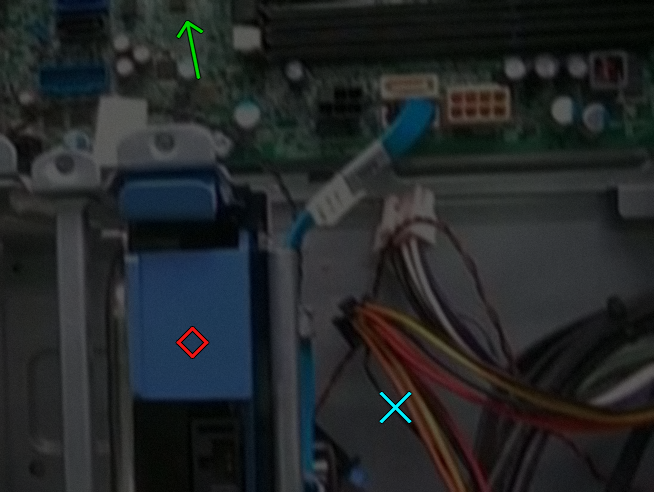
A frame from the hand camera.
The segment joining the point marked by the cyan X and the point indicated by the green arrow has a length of 14 centimetres.
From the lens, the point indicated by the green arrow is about 31 centimetres away.
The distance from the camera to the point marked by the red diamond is 16 centimetres.
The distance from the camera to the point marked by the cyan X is 31 centimetres.
